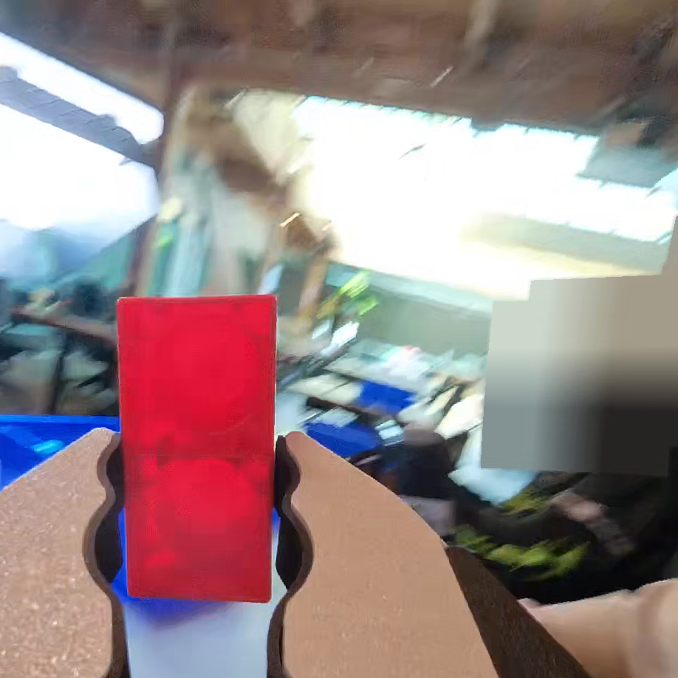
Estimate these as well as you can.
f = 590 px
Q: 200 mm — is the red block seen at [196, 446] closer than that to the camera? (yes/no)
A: yes
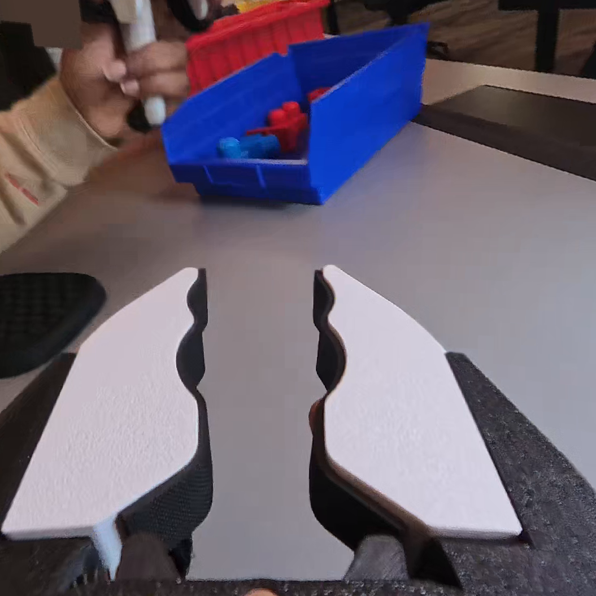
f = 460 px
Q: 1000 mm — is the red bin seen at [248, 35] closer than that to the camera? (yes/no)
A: yes
